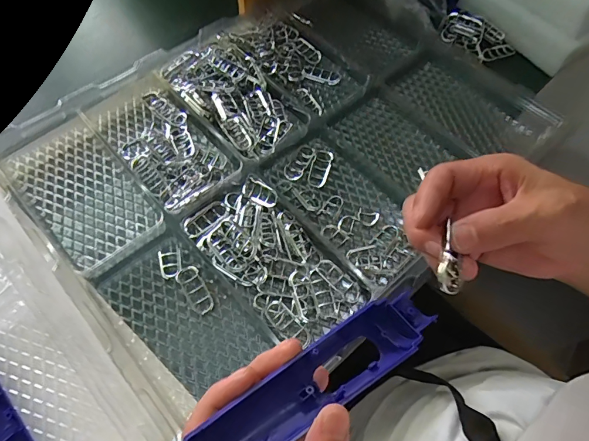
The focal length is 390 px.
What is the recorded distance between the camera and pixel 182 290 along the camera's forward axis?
38.9 centimetres

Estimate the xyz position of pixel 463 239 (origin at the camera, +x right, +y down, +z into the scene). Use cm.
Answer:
(10.0, 1.2, 23.3)

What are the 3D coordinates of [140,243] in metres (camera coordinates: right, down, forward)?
(-0.163, 0.025, 0.418)

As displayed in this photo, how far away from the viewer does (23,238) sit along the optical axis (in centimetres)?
40.5

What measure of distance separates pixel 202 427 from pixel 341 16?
607 mm

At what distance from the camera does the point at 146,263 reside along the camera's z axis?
40.4 cm

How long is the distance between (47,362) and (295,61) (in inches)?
18.11

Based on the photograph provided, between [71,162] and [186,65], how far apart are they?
7.50 inches

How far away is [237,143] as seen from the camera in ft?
1.569

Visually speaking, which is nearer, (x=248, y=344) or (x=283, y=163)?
(x=248, y=344)

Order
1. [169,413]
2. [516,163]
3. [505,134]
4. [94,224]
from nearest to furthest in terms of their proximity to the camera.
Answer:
[516,163]
[169,413]
[94,224]
[505,134]

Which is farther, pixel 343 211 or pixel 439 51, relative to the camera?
pixel 439 51

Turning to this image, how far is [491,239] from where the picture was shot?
231 millimetres

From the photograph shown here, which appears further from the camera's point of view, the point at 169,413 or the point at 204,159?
the point at 204,159

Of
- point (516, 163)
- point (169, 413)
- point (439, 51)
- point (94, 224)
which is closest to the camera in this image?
point (516, 163)

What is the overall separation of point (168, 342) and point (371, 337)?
0.677ft

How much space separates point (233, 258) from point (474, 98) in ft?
1.241

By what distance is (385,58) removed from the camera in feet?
1.850

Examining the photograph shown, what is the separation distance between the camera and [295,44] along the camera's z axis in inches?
22.41

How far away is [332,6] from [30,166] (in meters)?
0.478

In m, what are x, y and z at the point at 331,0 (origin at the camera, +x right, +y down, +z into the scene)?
(0.057, -0.333, 0.617)

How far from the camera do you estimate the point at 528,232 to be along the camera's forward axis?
232 mm

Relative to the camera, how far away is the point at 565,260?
0.267m
